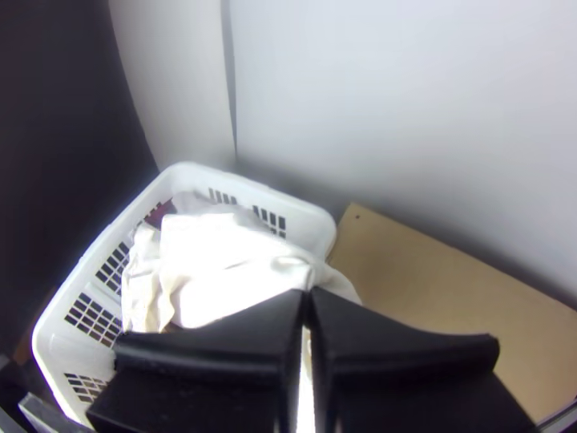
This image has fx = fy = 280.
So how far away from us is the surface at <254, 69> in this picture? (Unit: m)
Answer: 0.575 metres.
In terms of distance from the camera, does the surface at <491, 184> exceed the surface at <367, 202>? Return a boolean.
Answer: False
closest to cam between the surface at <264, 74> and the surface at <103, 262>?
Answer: The surface at <103, 262>.
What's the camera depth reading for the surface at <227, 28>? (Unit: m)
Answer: 0.523 metres.
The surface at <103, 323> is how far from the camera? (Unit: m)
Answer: 0.502 metres.
